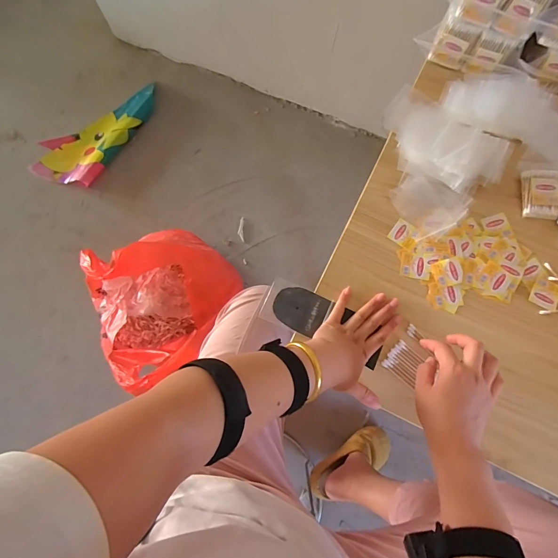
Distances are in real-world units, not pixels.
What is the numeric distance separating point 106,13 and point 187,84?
347 millimetres

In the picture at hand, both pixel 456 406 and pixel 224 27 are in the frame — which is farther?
pixel 224 27

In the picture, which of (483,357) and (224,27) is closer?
(483,357)

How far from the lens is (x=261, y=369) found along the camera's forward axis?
0.323 m

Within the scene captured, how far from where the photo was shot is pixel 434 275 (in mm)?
507

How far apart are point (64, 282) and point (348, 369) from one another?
3.214ft

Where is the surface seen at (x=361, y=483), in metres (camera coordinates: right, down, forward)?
(0.175, 0.436, 0.729)

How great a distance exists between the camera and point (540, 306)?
49.2 cm

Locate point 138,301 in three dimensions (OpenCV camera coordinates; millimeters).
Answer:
(-320, 52, 777)

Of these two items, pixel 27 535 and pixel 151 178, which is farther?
pixel 151 178

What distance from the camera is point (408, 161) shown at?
0.549m

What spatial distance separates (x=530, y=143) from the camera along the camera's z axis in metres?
0.535

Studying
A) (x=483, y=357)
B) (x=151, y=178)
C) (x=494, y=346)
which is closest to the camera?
(x=483, y=357)

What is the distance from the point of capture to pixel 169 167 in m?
1.051

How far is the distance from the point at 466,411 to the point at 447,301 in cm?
17.5

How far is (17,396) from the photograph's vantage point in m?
1.024

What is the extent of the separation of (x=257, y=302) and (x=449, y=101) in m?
0.455

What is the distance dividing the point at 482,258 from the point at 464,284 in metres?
0.050

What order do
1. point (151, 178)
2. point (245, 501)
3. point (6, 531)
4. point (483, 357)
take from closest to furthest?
point (6, 531) < point (245, 501) < point (483, 357) < point (151, 178)

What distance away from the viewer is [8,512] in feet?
0.498

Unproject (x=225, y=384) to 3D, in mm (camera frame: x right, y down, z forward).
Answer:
(-42, 82, 266)

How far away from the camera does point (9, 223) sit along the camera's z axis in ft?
3.595

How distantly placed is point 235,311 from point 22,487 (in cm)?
42.6
